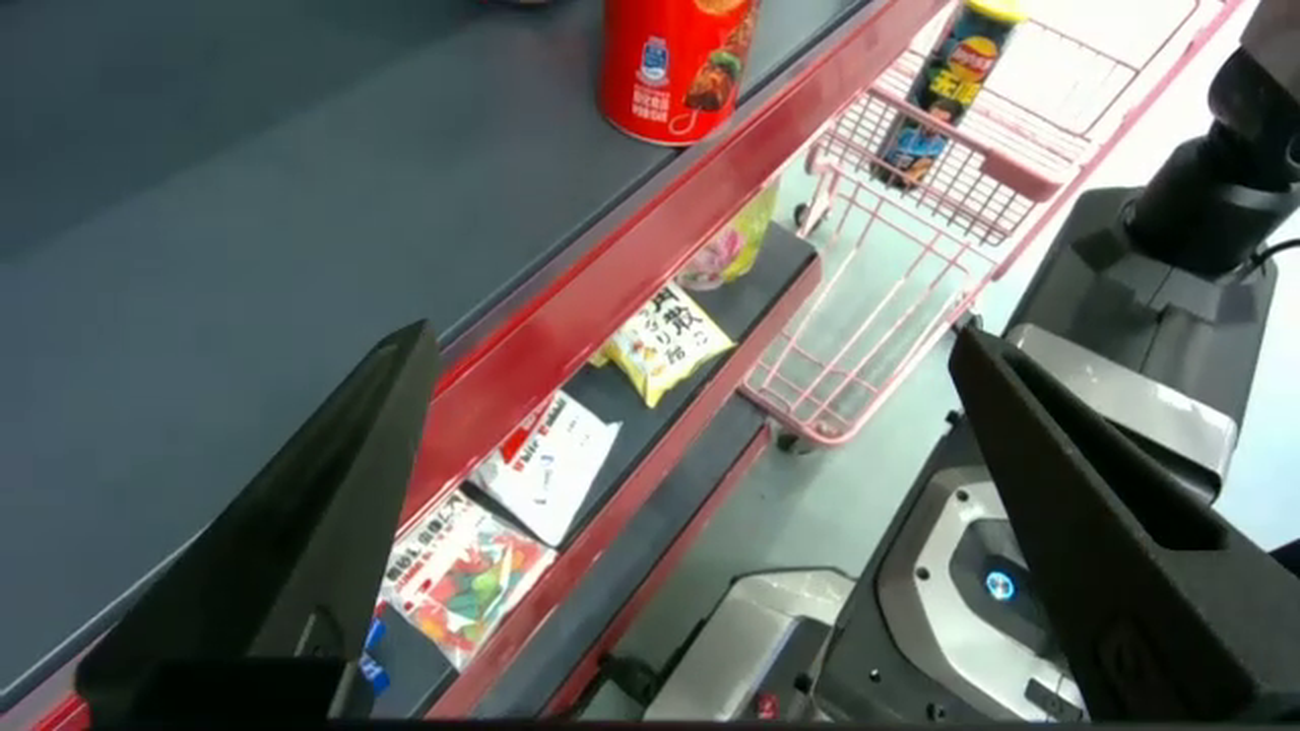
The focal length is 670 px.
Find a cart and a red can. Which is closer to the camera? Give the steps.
Cart: pixel (874, 338), depth ≈ 140.2 cm
Red can: pixel (675, 39), depth ≈ 27.1 cm
Compare the depths: 27.1 < 140.2
Closer to the camera: red can
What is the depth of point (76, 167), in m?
0.257
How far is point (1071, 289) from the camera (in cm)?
48.4
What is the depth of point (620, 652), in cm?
101.8
